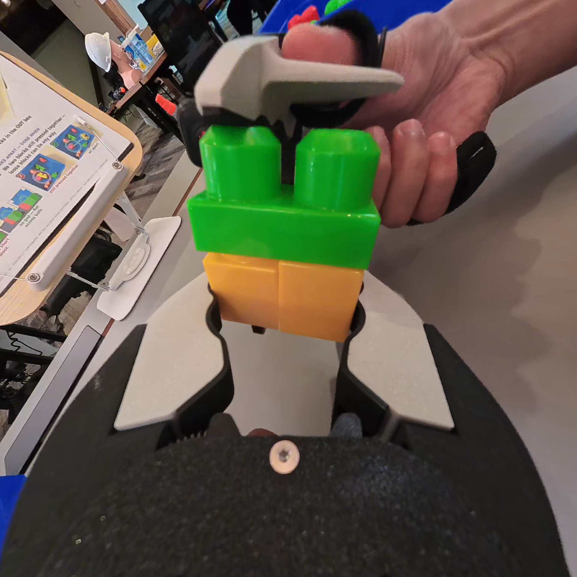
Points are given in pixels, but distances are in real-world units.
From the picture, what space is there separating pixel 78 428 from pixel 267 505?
0.05 meters

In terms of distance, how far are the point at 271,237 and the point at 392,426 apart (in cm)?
6.5

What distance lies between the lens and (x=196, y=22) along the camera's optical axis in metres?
2.08

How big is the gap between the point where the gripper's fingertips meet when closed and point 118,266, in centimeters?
56.8

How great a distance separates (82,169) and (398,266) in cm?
45.1

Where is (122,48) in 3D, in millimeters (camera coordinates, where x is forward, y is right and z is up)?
(2105, -1447, 2084)

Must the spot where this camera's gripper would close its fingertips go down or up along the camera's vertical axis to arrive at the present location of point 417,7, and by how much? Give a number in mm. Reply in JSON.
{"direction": "up", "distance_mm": 251}

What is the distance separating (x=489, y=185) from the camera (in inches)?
7.55

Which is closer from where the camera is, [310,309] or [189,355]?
[189,355]

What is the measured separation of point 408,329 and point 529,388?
0.11m

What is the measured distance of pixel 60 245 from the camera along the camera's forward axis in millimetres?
319

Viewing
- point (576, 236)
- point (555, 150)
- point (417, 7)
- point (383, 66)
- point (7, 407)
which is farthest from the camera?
point (7, 407)

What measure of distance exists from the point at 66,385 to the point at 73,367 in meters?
0.03

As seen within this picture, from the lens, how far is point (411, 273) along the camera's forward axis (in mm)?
194

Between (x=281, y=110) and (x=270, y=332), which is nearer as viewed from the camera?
(x=281, y=110)

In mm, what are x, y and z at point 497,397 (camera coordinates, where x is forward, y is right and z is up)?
(138, 119, -62)

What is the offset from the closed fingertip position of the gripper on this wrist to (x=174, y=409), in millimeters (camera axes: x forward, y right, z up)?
(-82, -28, -40)

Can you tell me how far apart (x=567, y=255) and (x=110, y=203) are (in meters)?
0.51

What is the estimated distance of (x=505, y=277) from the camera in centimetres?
16.0

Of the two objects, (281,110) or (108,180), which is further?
(108,180)

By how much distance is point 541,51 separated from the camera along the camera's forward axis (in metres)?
0.13

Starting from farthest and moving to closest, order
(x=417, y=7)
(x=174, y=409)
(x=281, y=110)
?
(x=417, y=7), (x=281, y=110), (x=174, y=409)

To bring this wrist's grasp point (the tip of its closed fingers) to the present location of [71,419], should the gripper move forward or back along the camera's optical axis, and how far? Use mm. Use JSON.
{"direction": "back", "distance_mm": 84}

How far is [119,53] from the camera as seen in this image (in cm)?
208.4

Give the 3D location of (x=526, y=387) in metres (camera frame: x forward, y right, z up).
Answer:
(0.134, 0.132, -0.054)

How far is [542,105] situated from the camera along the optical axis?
19.8 centimetres

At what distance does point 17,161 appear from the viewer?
0.33 m
